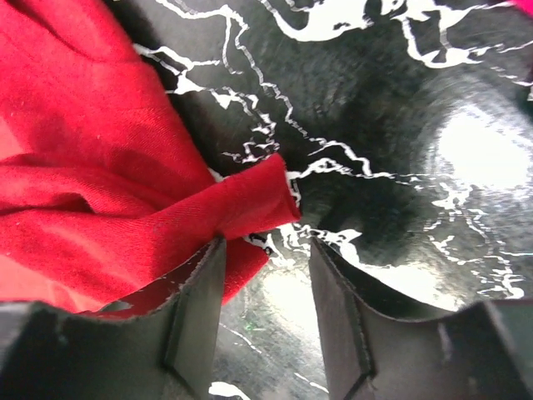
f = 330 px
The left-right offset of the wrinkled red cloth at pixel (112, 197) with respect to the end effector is 0.062 m left.
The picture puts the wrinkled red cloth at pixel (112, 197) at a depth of 0.131 m.
